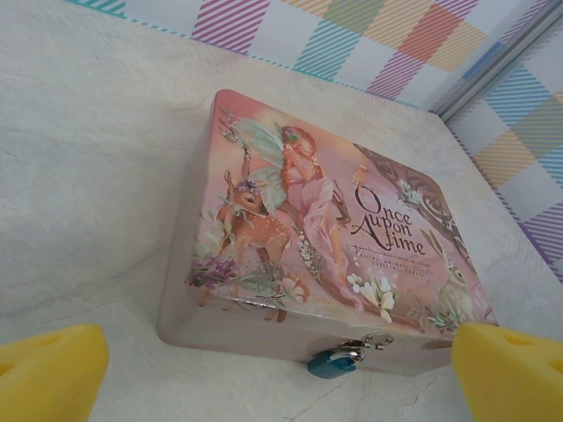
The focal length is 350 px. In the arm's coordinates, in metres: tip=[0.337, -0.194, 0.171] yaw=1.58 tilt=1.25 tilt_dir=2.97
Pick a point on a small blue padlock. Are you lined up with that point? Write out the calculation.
Small blue padlock: at (333, 362)
Spot straight below the gripper: below the picture
Error right in the picture ≈ 0.104 m
Error up in the picture ≈ 0.046 m
Picture right, in the arm's axes = (cos(yaw), sin(yaw)) = (cos(1.58), sin(1.58)) = (-0.009, 1.000)
Picture up, in the arm's axes = (-sin(yaw), cos(yaw)) = (-1.000, -0.009)
Move = error right × picture right + error up × picture up = 0.104 × (-0.009, 1.000) + 0.046 × (-1.000, -0.009) = (-0.047, 0.104) m
New position = tip + move = (0.337, -0.194) + (-0.047, 0.104) = (0.290, -0.090) m
Distance to move = √((-0.047)² + 0.104²) = 0.114 m
Lined up (within 0.02 m)? 0.114 ≥ 0.02, so no
